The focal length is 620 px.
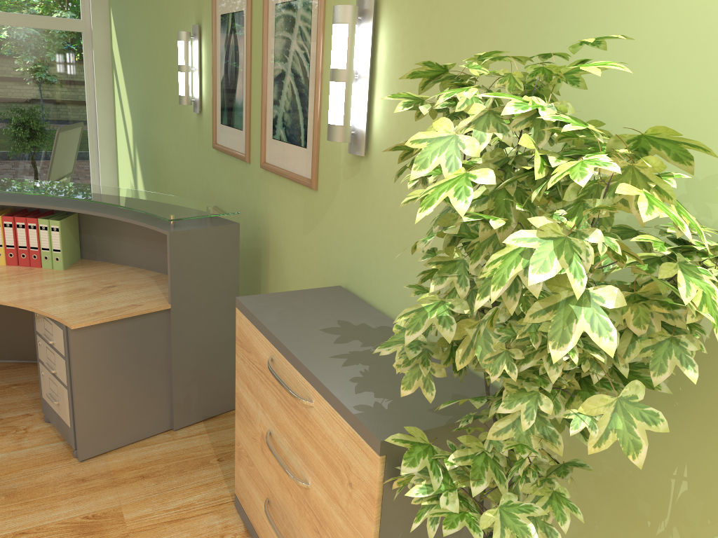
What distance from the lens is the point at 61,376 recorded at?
115 inches

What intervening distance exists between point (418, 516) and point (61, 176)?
222 inches

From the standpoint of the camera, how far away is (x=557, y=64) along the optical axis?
155cm

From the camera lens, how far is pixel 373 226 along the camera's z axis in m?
2.41

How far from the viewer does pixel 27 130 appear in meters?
6.97

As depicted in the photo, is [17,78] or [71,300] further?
[17,78]

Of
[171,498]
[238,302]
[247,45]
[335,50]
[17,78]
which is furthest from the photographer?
[17,78]

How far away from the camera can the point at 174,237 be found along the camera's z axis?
2974 mm

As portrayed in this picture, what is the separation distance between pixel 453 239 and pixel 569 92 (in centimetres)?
54

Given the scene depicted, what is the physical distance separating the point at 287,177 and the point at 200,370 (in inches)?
44.1

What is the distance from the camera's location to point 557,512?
118 cm

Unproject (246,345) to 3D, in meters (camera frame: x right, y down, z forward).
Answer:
(-0.43, 0.29, 2.38)

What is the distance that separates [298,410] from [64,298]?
167 centimetres

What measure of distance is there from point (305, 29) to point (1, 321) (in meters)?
2.61

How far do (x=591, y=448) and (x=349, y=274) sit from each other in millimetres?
1682

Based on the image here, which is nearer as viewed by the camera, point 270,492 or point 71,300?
point 270,492

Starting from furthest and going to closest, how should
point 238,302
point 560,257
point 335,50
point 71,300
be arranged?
point 71,300
point 238,302
point 335,50
point 560,257

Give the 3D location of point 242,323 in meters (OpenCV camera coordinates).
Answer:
(-0.45, 0.21, 2.40)

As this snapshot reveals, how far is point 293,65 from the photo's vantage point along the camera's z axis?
2.93m

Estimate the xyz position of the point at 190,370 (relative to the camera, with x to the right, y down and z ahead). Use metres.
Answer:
(-0.88, 0.53, 3.23)

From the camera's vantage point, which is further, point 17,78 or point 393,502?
point 17,78

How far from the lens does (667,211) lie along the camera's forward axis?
2.64 ft

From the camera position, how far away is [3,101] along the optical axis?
7389 mm
